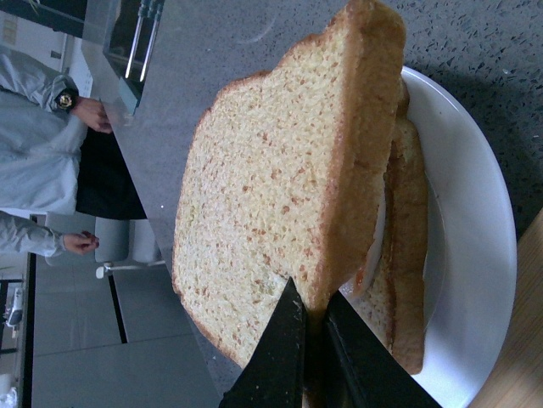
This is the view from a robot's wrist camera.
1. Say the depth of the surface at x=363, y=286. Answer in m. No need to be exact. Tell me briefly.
Close to 0.13 m.
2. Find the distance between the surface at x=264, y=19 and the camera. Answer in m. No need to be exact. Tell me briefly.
Roughly 0.29 m.
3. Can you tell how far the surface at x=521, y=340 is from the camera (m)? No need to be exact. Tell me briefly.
Approximately 0.12 m.
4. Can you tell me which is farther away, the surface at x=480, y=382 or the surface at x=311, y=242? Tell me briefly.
The surface at x=480, y=382 is the more distant one.
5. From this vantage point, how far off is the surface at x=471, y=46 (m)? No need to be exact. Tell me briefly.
Maybe 0.15 m.
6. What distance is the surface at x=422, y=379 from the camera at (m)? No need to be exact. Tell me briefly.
Its depth is about 0.13 m.
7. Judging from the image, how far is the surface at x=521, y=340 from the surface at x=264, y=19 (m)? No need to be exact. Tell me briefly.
Estimated: 0.29 m.
